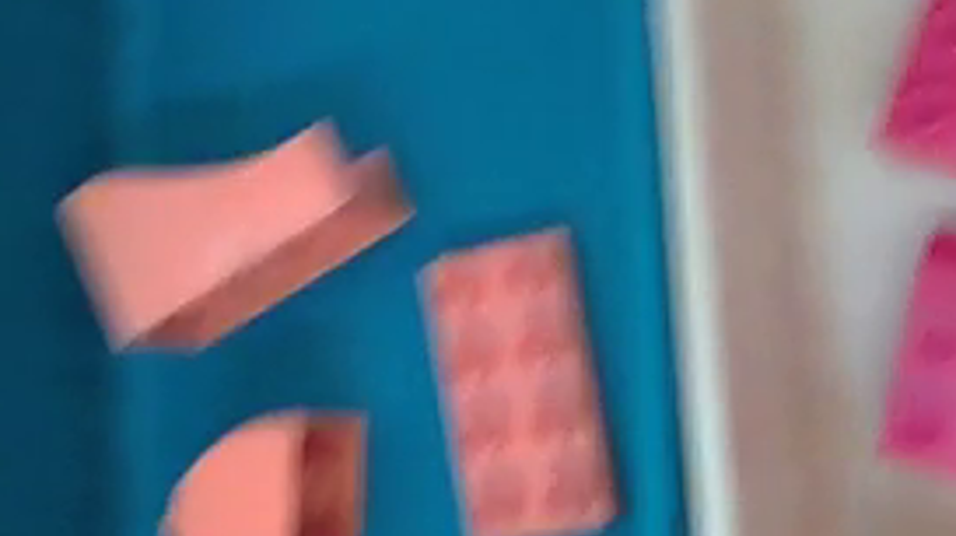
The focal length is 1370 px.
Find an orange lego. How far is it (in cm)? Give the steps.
Position in the image: (187, 253)
Edge pixels: (90, 284), (391, 168)
Apparent size = √((391 − 90)² + (284 − 168)²) = 323 px
Actual size ≈ 7.2 cm
Depth = focal length × actual size / apparent size = 1370 × 7.2 / 323 = 30.5 cm
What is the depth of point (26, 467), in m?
0.306
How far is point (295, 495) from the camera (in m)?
0.290
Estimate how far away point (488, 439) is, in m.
0.294
